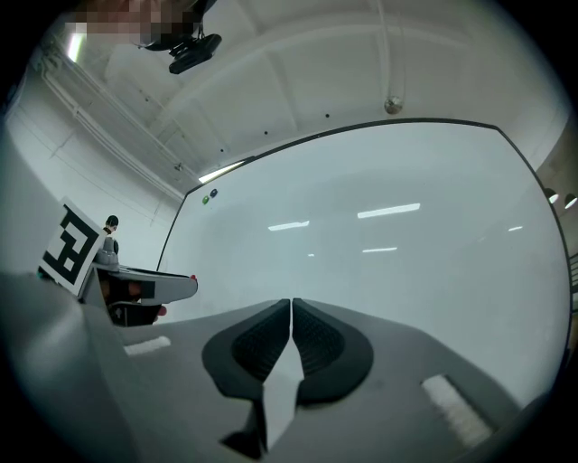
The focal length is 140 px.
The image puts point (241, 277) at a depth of 22 centimetres.
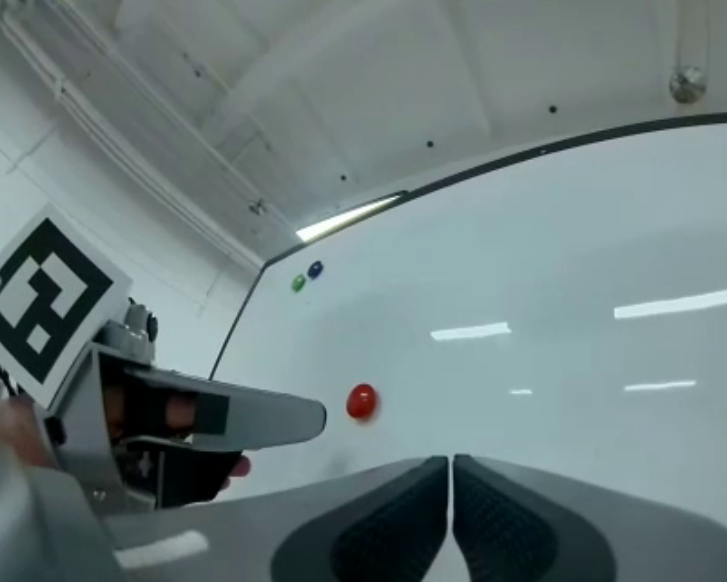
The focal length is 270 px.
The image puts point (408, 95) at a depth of 197 centimetres.
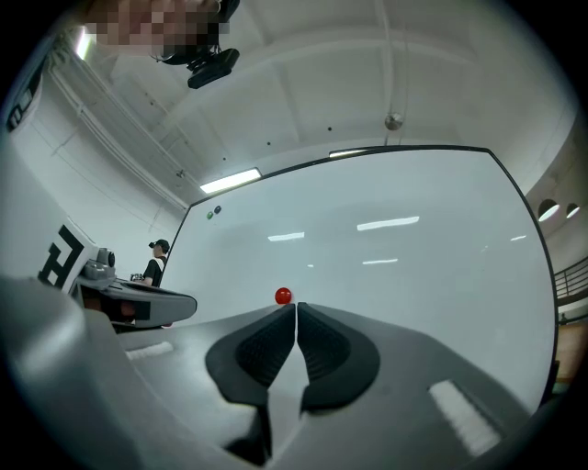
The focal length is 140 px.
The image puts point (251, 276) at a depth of 26 centimetres.
